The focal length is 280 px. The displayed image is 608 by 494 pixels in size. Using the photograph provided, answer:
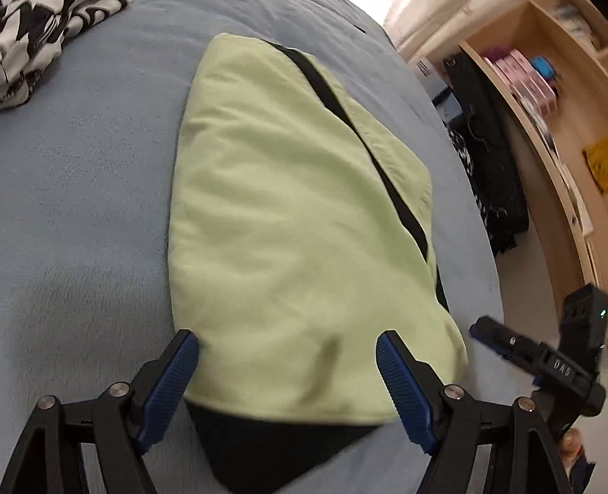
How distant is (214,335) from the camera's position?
11.7 cm

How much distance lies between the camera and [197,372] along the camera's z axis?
0.111 m

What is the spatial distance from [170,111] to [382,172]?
0.678 ft

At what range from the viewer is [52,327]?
9.4cm

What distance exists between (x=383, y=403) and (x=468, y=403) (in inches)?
4.10

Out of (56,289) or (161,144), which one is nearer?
(56,289)

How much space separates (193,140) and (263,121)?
48 millimetres

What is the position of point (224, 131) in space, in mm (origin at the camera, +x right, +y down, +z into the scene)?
(-48, -72, 155)

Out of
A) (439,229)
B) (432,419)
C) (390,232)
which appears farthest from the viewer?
(439,229)

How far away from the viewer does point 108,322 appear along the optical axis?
0.116 metres

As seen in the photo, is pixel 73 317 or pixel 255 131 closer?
pixel 73 317

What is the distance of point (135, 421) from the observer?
0.055m

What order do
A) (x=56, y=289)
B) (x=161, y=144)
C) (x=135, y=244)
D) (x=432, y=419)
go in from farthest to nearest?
(x=161, y=144), (x=135, y=244), (x=56, y=289), (x=432, y=419)

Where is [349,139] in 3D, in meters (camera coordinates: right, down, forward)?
(0.040, -0.091, 0.220)

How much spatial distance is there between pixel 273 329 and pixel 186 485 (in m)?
0.110

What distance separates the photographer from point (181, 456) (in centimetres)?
10.9

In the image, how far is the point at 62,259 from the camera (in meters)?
0.110

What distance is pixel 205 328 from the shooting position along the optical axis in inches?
4.62

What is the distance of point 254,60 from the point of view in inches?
7.27

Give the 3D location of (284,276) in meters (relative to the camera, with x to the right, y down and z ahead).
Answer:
(-0.010, 0.015, 0.141)

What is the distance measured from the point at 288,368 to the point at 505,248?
1220 millimetres

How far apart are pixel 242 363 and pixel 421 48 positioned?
57.70 inches
